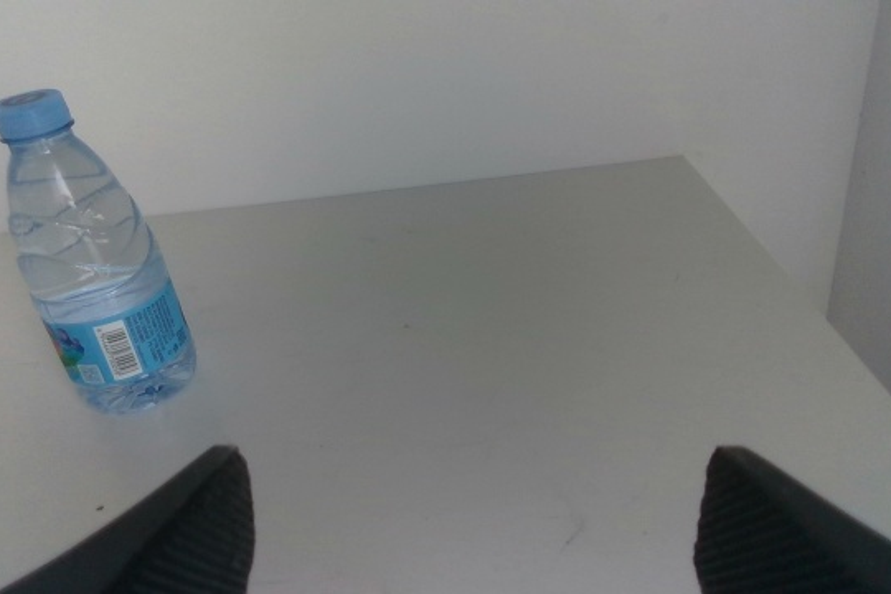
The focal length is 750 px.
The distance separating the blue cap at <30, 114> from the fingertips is 305 mm.
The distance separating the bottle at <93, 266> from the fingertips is 299 mm.
